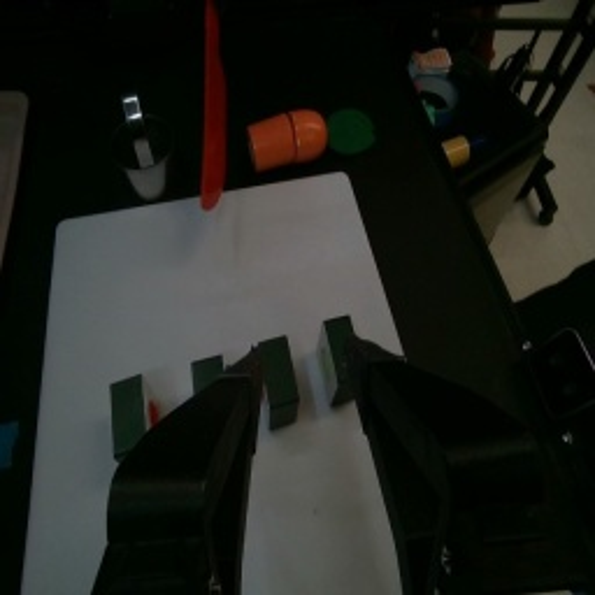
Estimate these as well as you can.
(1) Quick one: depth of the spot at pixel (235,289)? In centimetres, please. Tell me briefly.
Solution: 29.7 cm or so.
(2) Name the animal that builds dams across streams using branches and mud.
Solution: The beaver
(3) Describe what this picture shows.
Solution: In dim light, a black two-fingered gripper reaches over a white board with dark green blocks on it, with a red utensil, an orange object and a clear cup on the dark table beyond.
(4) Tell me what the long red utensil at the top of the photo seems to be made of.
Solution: Probably plastic
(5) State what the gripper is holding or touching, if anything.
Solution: The gripper doesn't clearly hold anything, though its fingertips are close to two dark green blocks.
